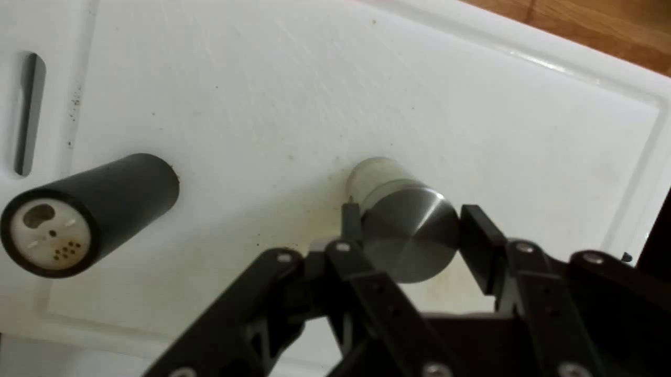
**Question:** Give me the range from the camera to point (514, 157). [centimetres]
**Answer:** 26.2cm

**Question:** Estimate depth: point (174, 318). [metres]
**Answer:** 0.260m

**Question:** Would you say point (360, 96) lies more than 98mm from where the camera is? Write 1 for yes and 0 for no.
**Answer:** 1

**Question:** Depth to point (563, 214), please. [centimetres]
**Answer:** 27.6cm

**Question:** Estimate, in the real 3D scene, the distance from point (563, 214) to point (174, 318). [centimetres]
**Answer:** 28.1cm

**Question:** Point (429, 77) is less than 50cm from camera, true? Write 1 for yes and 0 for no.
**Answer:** 1

